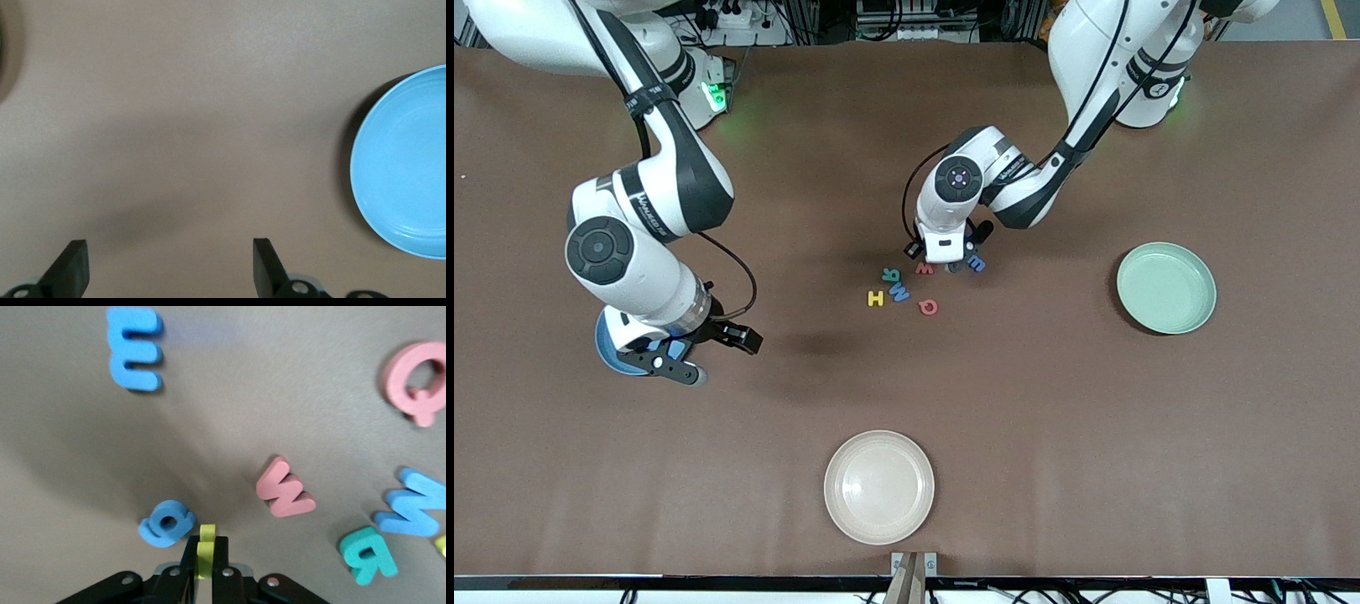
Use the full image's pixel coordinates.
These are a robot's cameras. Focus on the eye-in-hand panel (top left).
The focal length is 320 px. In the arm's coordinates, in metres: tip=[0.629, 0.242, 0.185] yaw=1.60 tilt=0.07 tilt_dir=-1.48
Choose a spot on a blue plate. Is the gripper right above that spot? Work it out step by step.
Blue plate: pixel (410, 165)
Where the gripper would land: (192, 163)
Error right in the image ≈ 0.230 m
Error up in the image ≈ -0.002 m
Image right, in the arm's axes = (cos(yaw), sin(yaw)) = (cos(1.60), sin(1.60)) = (-0.029, 1.000)
Image up, in the arm's axes = (-sin(yaw), cos(yaw)) = (-1.000, -0.029)
Move = error right × image right + error up × image up = 0.230 × (-0.029, 1.000) + (-0.002) × (-1.000, -0.029) = (-0.005, 0.230) m
Target = tip + move = (0.629, 0.242) + (-0.005, 0.230) = (0.624, 0.472) m
Length of the move = √((-0.005)² + 0.230²) = 0.230 m
Lined up (within 0.02 m)? 0.230 ≥ 0.02, so no
